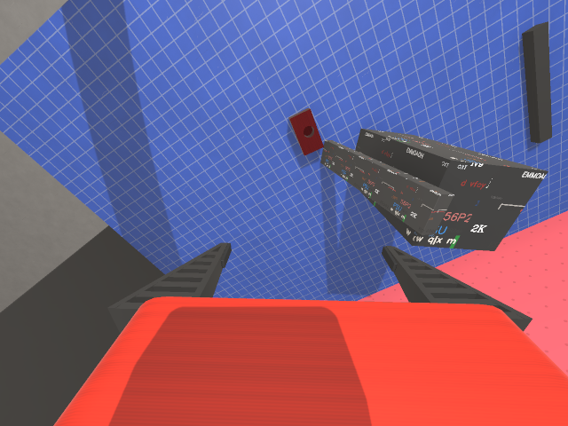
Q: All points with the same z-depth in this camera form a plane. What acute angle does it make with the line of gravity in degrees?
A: 62
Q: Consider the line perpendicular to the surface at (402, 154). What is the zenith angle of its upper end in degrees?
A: 90
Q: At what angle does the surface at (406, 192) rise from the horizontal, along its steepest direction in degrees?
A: 79
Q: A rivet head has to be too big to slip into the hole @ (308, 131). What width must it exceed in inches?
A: 0.7
